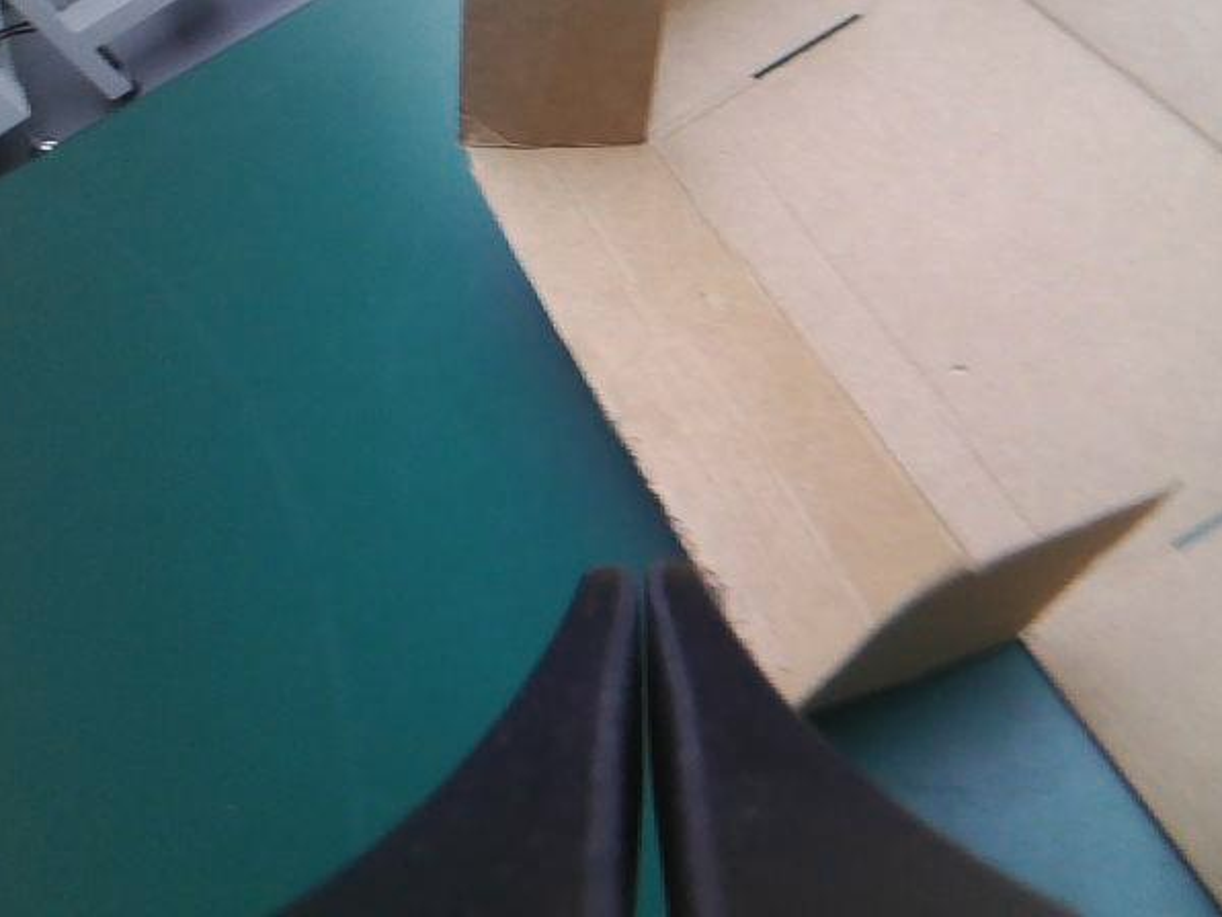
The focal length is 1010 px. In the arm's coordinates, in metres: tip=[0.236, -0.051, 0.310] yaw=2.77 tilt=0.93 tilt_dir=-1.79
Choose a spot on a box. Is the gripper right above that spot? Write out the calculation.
Box: pixel (948, 282)
Going straight down, the gripper lands at: (806, 863)
Offset right in the image ≈ 0.083 m
Offset up in the image ≈ 0.209 m
Image right, in the arm's axes = (cos(yaw), sin(yaw)) = (cos(2.77), sin(2.77)) = (-0.932, 0.363)
Image up, in the arm's axes = (-sin(yaw), cos(yaw)) = (-0.363, -0.932)
Move = offset right × image right + offset up × image up = 0.083 × (-0.932, 0.363) + 0.209 × (-0.363, -0.932) = (-0.153, -0.165) m
New position = tip + move = (0.236, -0.051) + (-0.153, -0.165) = (0.083, -0.216) m
Distance to move = √((-0.153)² + (-0.165)²) = 0.225 m
Lined up (within 0.02 m)? 0.225 ≥ 0.02, so no
